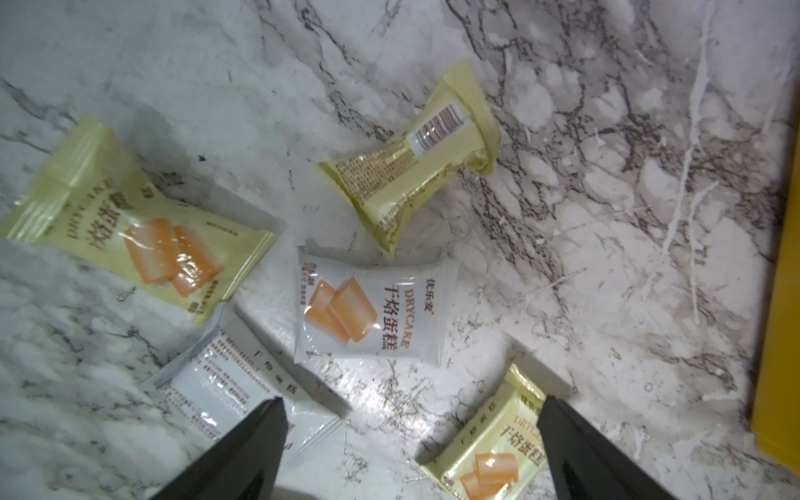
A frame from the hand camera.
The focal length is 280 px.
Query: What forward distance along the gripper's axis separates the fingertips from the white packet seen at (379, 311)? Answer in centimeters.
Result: 4.6 centimeters
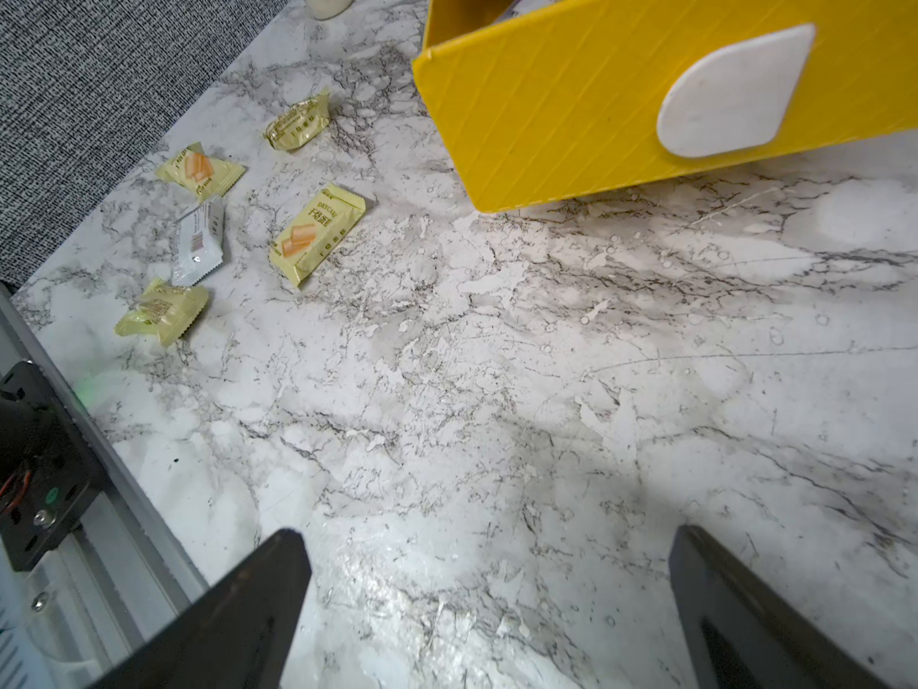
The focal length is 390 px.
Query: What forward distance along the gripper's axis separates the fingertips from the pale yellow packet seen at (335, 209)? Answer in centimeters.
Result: 26.5 centimeters
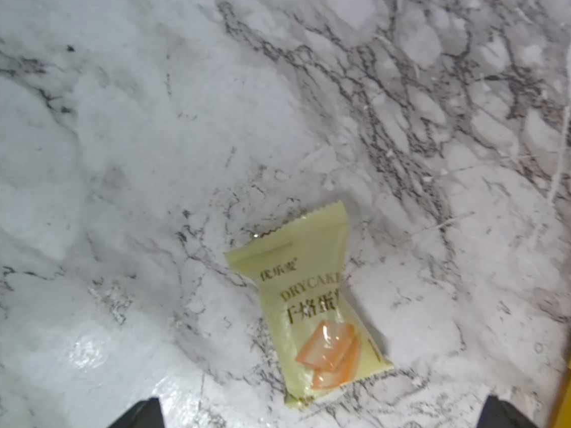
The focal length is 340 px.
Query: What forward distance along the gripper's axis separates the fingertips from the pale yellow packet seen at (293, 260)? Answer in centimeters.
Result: 6.4 centimeters
